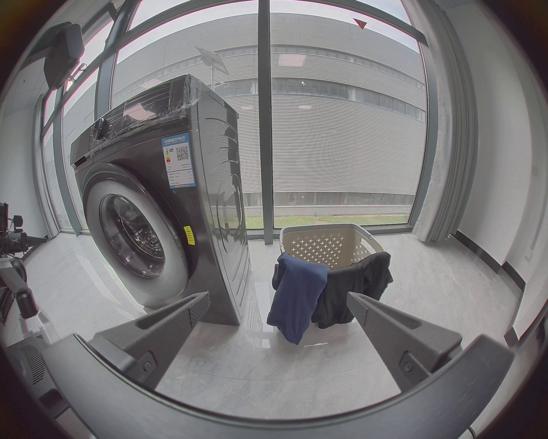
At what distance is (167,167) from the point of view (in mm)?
262

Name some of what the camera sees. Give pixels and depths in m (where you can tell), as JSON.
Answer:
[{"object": "curtain", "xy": [451, 143]}, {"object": "basket", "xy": [332, 241], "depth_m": 0.680}]

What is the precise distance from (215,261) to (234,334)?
39.9cm

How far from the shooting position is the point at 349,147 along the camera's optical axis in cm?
96.3

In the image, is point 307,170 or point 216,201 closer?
point 216,201

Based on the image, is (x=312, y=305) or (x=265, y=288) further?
(x=265, y=288)

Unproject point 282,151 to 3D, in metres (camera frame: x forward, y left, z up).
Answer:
(0.979, -0.057, 0.469)

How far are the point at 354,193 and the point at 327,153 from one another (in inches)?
15.90

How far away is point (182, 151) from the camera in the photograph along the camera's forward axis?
251 millimetres

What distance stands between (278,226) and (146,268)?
0.960 metres

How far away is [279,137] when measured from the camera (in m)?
0.936

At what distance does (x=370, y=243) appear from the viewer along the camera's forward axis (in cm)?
54.4

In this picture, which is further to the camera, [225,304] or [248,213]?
[248,213]

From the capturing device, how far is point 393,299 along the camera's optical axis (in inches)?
23.67

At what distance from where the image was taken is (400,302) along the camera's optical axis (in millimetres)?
570

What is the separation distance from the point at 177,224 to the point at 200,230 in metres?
0.057

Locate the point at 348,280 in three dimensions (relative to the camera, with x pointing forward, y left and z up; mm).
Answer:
(432, -242, -200)

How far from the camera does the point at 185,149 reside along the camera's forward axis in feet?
0.820
